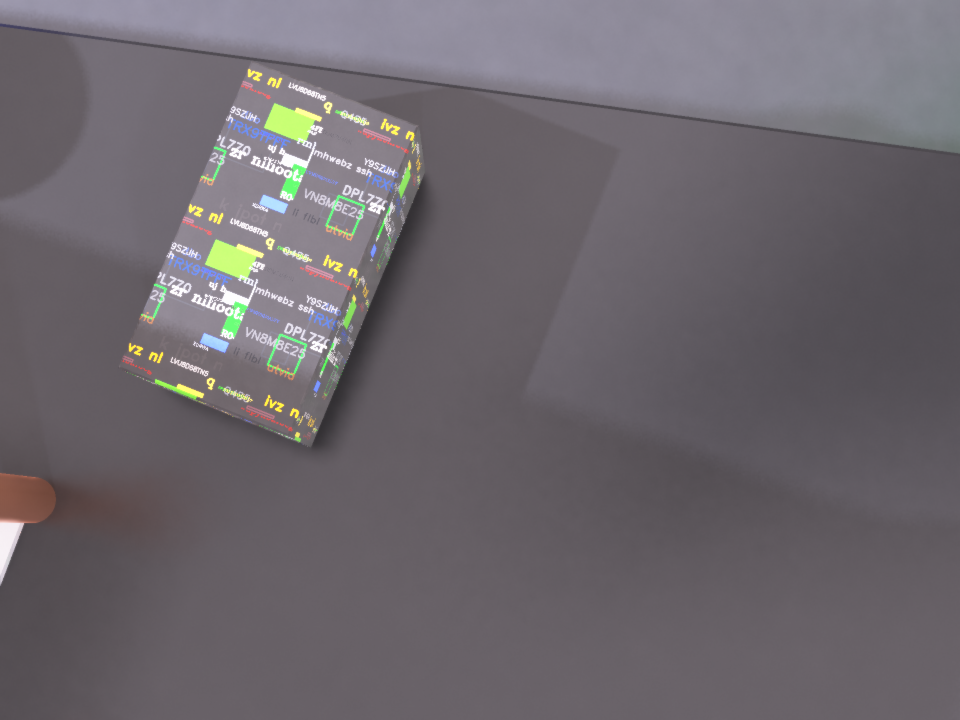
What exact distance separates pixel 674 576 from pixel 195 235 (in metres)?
0.240

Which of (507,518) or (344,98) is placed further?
(507,518)

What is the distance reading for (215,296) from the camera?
517mm

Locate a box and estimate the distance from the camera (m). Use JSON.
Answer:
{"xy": [279, 254], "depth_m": 0.519}

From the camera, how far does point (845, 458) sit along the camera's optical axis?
1.900 ft

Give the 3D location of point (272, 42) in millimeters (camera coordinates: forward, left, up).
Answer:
(1243, 188, 288)

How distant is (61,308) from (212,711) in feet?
0.596

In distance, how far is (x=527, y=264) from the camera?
0.589 meters

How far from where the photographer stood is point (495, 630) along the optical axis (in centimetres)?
57.0

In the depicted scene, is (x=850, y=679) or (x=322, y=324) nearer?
(x=322, y=324)

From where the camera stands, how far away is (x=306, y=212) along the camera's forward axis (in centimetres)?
52.1

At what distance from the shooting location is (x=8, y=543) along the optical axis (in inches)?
22.36

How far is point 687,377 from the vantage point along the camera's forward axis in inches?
22.95

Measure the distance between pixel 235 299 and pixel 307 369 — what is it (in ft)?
0.126

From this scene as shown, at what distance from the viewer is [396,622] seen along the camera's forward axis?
57.0cm

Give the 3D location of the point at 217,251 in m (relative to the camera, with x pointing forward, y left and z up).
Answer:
(0.519, 0.099, 0.041)

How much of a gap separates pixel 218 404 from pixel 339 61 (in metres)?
0.785
